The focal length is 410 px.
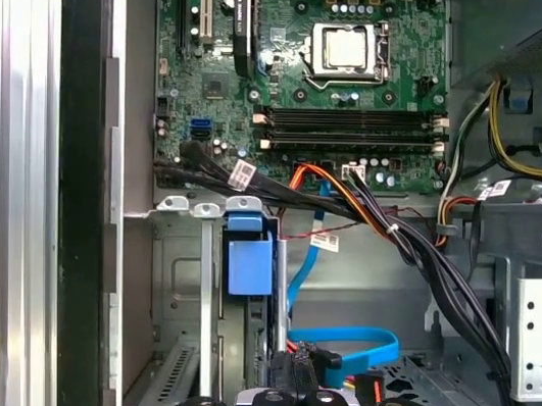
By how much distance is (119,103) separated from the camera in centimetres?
18.5

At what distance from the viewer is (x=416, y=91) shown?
346mm

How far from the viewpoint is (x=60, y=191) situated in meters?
0.176

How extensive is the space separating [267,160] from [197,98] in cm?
7.8

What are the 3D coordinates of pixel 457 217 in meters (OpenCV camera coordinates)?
(0.144, 0.011, 0.311)

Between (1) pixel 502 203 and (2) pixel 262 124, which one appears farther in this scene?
(2) pixel 262 124

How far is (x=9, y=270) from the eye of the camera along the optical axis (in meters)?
0.345

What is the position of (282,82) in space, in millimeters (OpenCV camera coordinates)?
(9, -101, 340)

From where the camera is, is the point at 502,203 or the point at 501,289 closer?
the point at 502,203

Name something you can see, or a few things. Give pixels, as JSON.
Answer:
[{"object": "loose blue data cable", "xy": [378, 354]}]

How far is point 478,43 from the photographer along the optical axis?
0.316 metres

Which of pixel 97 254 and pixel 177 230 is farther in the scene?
pixel 177 230

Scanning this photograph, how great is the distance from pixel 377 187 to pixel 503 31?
142 millimetres

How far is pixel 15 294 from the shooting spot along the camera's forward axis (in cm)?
34.5

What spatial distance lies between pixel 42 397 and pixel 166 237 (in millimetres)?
179

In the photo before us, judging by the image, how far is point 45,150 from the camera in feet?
1.142

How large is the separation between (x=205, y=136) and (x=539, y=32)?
0.775 feet

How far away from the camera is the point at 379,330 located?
226 mm
